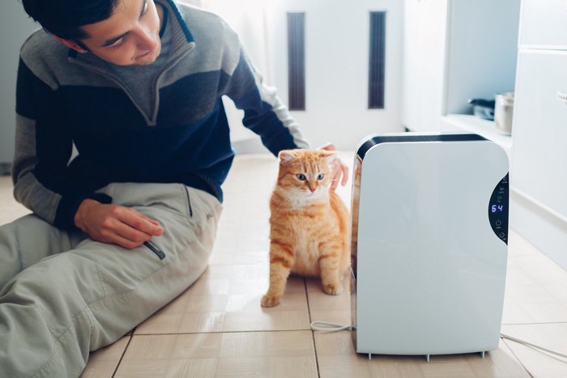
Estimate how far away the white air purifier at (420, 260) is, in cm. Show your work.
Edges: (427, 135), (427, 359)
Actual size ≈ 38.4 cm
Apparent size = 359 − 135 = 224 px
Focal length ≈ 590 px
Depth = focal length × actual size / apparent size = 590 × 38.4 / 224 = 101.1 cm
